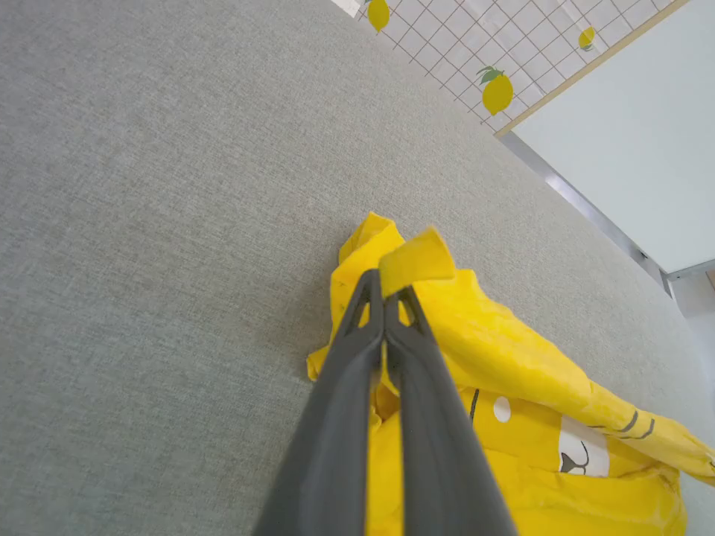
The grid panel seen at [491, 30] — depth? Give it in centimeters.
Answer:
The grid panel seen at [491, 30] sits about 75.9 cm away.
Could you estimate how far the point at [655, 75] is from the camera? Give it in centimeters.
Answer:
91.2 cm, roughly.
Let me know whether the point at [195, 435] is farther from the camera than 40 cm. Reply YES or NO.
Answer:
NO.
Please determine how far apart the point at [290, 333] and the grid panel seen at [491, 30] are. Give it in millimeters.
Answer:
About 853 mm apart.
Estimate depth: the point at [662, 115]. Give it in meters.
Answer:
That's 0.993 m.
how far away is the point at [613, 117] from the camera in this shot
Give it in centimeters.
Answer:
Roughly 103.9 cm.
